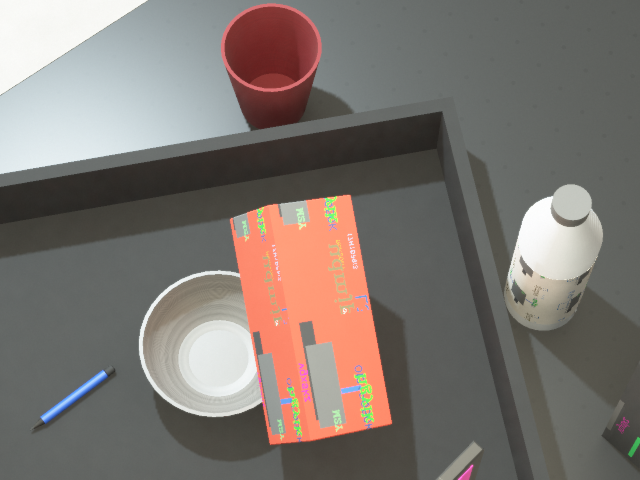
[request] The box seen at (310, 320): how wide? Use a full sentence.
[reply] To grasp the box seen at (310, 320), the gripper must open about 0.10 meters.
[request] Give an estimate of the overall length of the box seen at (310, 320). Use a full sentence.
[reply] The overall length of the box seen at (310, 320) works out to 0.19 meters.
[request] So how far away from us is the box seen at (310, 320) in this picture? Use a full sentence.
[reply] From the lens, the box seen at (310, 320) is about 1.40 meters away.
